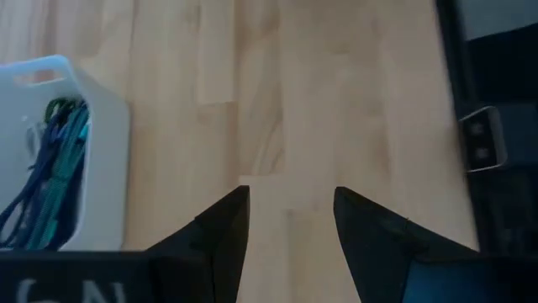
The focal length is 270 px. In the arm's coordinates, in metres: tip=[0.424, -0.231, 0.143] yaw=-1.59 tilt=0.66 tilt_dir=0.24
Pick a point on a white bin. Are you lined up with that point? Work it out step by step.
White bin: at (25, 98)
Spot straight below the gripper: (315, 219)
Gap right in the image ~ -0.306 m
Gap up in the image ~ 0.131 m
Image right, in the arm's axes = (cos(yaw), sin(yaw)) = (cos(-1.59), sin(-1.59)) = (-0.019, -1.000)
Image up, in the arm's axes = (-sin(yaw), cos(yaw)) = (1.000, -0.019)
Move = gap right * image right + gap up * image up = -0.306 * (-0.019, -1.000) + 0.131 * (1.000, -0.019) = (0.137, 0.304) m
Target = tip + move = (0.424, -0.231) + (0.137, 0.304) = (0.561, 0.073) m
Distance to move = sqrt(0.137**2 + 0.304**2) = 0.333 m
Lined up (within 0.02 m)? 0.333 >= 0.02, so no
